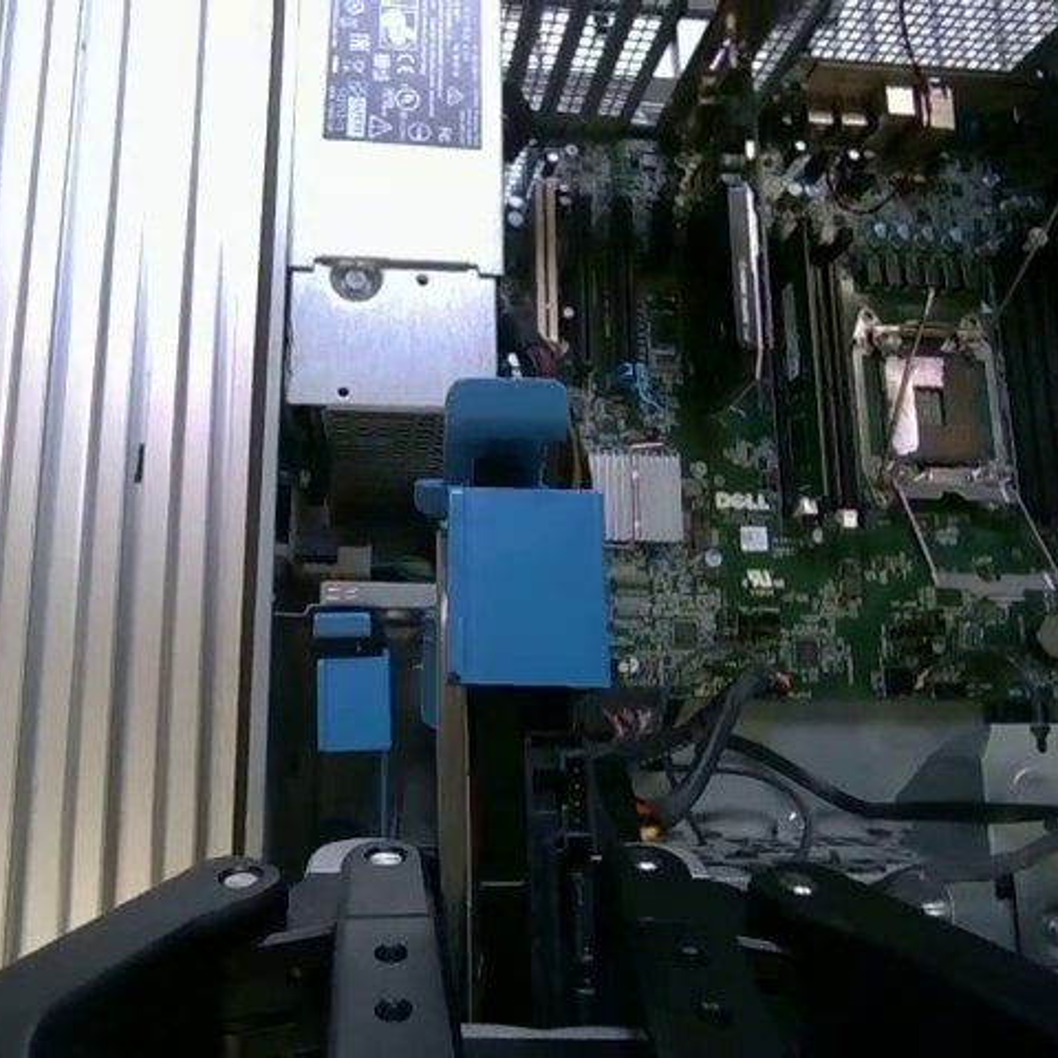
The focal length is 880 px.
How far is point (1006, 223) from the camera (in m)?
0.459
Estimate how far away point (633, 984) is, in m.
0.092
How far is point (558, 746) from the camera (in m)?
0.125
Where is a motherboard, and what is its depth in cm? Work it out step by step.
Location: (858, 541)
Edge pixels: (769, 153), (887, 696)
Size in the image = √((887 − 769)² + (696 − 153)²) = 556 px
Actual size ≈ 27.9 cm
Distance from the camera = focal length × actual size / size in the image = 880 × 27.9 / 556 = 44.2 cm
